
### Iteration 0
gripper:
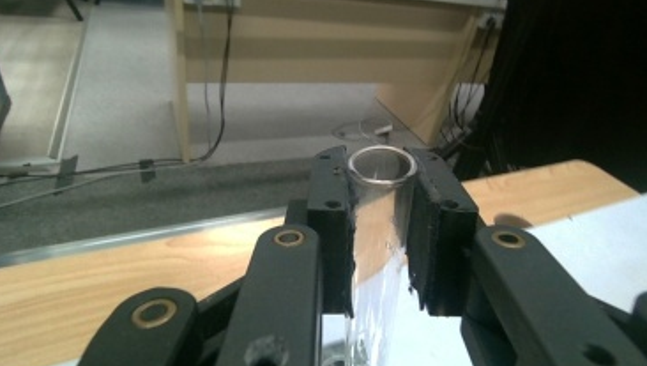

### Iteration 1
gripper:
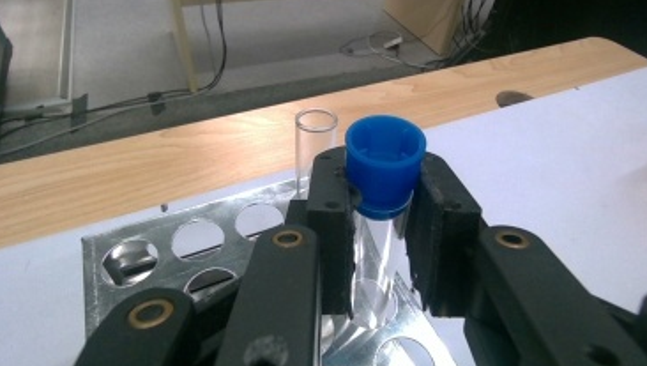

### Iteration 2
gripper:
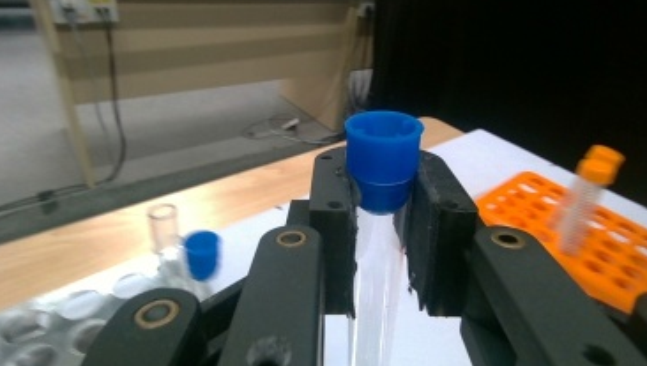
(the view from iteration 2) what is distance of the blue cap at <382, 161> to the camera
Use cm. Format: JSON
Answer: {"value_cm": 9}
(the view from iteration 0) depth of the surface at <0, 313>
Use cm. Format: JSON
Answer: {"value_cm": 26}

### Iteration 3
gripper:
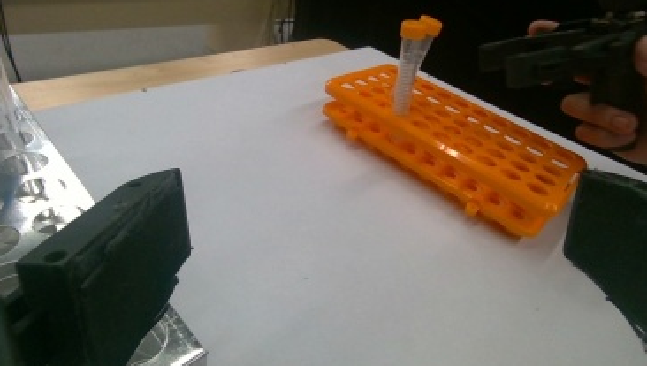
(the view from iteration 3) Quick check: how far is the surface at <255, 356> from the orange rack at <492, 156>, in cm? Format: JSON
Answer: {"value_cm": 25}
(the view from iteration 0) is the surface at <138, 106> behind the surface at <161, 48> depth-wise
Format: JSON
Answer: {"value": false}
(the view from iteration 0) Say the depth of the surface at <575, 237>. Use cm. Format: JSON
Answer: {"value_cm": 38}
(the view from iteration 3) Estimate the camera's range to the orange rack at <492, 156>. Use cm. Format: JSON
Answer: {"value_cm": 33}
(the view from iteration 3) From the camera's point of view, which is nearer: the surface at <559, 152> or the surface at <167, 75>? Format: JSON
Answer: {"value": "surface at <559, 152>"}
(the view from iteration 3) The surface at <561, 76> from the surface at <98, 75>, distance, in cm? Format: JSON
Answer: {"value_cm": 48}
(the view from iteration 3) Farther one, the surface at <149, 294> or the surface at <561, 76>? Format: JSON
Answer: {"value": "surface at <561, 76>"}
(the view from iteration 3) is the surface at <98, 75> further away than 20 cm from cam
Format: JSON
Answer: {"value": true}
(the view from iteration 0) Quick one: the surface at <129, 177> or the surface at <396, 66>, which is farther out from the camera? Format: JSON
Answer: {"value": "surface at <396, 66>"}
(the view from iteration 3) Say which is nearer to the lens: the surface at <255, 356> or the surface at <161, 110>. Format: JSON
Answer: {"value": "surface at <255, 356>"}
